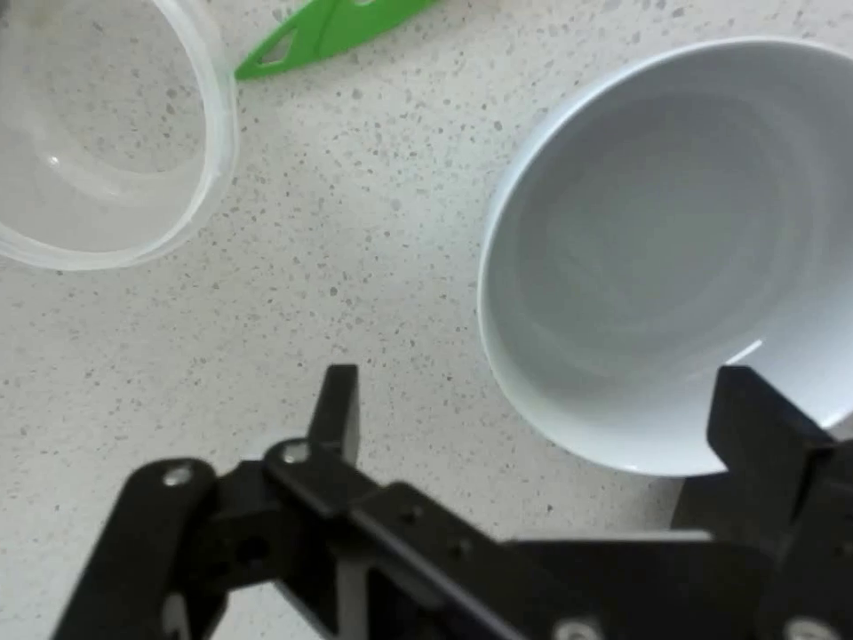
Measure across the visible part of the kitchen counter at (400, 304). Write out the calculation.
Physical size ≈ 23.5 cm
Opposite edges: (356, 52), (435, 496)
Size in the image = √((435 − 356)² + (496 − 52)²) = 451 px
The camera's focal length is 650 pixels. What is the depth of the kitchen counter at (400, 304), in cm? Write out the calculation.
Depth = focal length × physical size ÷ size in the image = 650 × 23.5 ÷ 451 = 33.9 cm
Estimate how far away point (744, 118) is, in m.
0.287
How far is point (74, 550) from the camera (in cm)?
38.9
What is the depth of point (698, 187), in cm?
29.9
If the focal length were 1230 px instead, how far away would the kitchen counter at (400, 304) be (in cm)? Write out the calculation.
Depth = focal length × physical size ÷ size in the image = 1230 × 23.5 ÷ 451 = 64.1 cm
